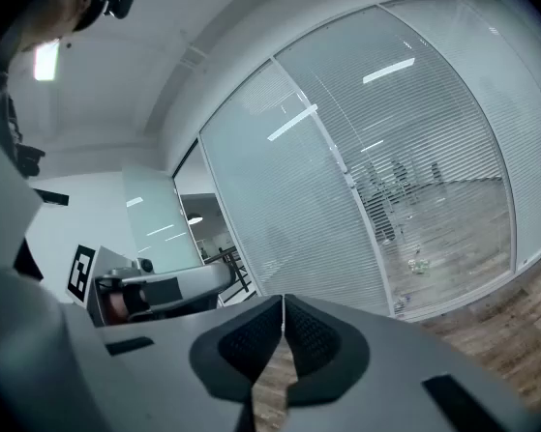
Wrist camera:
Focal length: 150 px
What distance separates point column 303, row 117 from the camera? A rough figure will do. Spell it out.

nine hundred thirty-four millimetres

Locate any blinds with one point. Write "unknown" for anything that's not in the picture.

column 358, row 175

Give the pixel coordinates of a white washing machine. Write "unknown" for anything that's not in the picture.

unknown

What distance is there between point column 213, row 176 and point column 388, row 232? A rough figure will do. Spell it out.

one thousand six hundred eighteen millimetres

